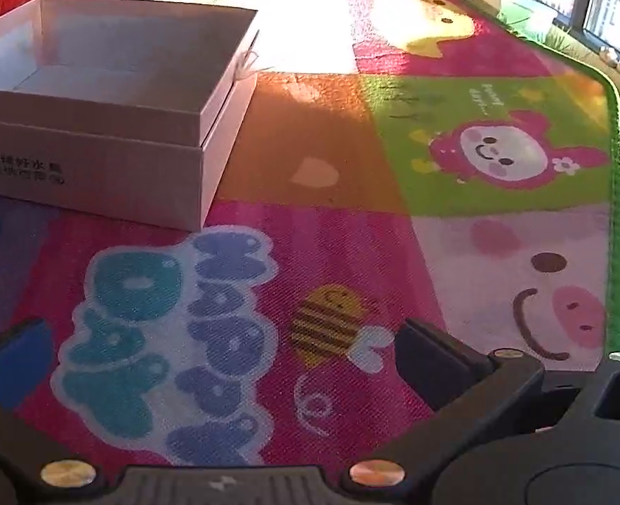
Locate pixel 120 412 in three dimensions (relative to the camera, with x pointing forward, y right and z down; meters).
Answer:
(0.183, -0.069, 0.062)

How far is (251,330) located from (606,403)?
0.165m

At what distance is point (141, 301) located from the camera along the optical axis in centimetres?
22.6

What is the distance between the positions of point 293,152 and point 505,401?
11.06 inches

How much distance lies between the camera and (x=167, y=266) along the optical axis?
246 millimetres

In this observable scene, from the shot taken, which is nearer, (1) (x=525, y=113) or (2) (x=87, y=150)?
(2) (x=87, y=150)

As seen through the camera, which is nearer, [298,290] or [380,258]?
[298,290]

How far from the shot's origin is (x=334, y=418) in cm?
19.8

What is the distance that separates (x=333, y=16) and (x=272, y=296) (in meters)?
0.349

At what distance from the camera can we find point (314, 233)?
28.3 centimetres

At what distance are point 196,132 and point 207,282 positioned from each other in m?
0.070

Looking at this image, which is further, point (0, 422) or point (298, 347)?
point (298, 347)

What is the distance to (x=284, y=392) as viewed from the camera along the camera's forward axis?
20.5 centimetres

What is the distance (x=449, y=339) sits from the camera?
0.380 feet

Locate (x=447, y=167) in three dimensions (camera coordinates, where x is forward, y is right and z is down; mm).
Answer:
(350, 96, -56)

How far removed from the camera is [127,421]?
0.180m

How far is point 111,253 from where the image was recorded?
0.803 ft

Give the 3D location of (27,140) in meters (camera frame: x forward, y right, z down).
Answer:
(0.234, -0.143, -0.056)

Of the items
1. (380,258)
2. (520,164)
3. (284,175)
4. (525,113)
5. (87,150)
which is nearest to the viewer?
(87,150)

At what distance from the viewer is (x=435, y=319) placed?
24.6 centimetres

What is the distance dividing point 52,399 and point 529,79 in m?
0.461

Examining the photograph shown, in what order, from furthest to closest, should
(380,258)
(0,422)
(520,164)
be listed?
(520,164) > (380,258) > (0,422)

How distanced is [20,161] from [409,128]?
273 mm
